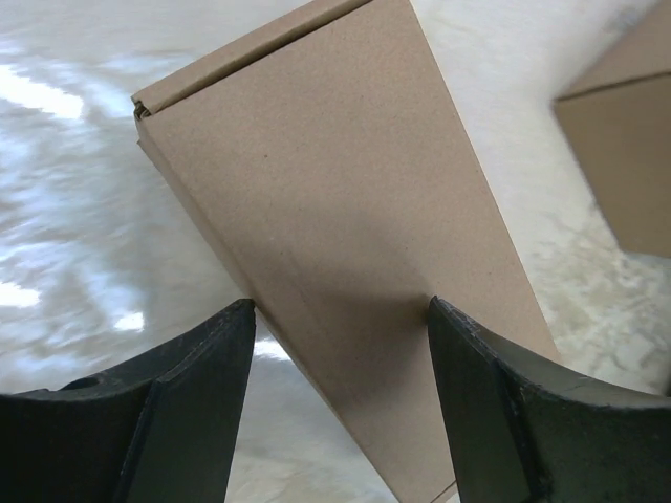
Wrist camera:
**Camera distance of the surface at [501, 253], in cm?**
15.3 centimetres

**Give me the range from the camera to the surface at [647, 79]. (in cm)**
17.3 centimetres

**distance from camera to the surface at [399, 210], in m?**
0.136 metres

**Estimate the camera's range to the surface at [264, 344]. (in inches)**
7.2 inches

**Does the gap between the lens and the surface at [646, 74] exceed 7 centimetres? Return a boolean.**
True

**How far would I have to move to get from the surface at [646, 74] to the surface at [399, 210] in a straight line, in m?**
0.131 metres

